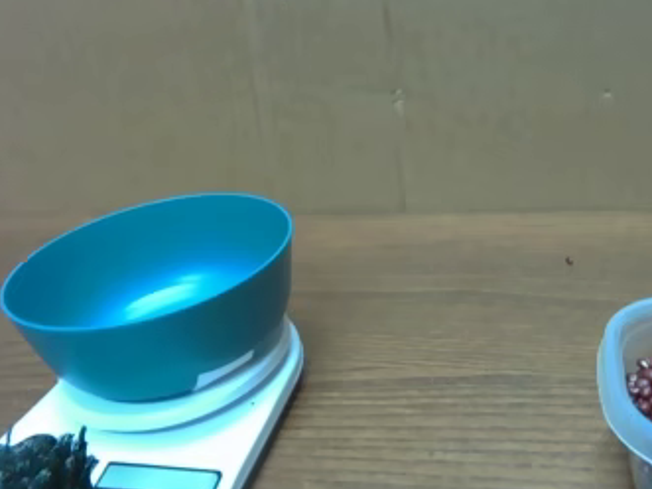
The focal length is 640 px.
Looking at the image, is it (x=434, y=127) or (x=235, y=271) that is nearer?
(x=235, y=271)

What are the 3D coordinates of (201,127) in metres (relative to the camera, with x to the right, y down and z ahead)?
(-0.127, -0.123, 0.689)

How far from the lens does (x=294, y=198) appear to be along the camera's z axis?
688 millimetres

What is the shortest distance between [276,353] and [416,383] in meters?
0.090

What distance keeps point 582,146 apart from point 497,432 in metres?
0.319

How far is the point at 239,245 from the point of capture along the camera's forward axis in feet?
1.493

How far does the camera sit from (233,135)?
680 mm

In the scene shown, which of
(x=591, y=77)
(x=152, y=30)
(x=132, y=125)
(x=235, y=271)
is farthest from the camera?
(x=132, y=125)

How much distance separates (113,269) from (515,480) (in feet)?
0.965

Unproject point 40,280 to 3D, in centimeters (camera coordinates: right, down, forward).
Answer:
(-17.2, 2.2, 41.2)

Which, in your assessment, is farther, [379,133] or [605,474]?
[379,133]

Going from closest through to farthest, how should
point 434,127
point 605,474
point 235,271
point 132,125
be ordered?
point 605,474, point 235,271, point 434,127, point 132,125

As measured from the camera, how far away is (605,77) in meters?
0.531

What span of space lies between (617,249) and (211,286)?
0.326 meters

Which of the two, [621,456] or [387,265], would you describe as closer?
[621,456]

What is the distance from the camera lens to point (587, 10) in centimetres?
51.3

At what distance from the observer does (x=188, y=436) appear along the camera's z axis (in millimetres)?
358

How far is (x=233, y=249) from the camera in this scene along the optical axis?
1.502 feet

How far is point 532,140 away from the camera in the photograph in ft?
1.888

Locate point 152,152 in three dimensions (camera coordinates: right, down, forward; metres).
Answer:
(-0.186, -0.100, 0.723)

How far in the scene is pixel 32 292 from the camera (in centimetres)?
40.2

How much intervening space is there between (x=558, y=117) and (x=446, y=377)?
11.28 inches

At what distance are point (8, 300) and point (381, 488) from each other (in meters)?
0.225
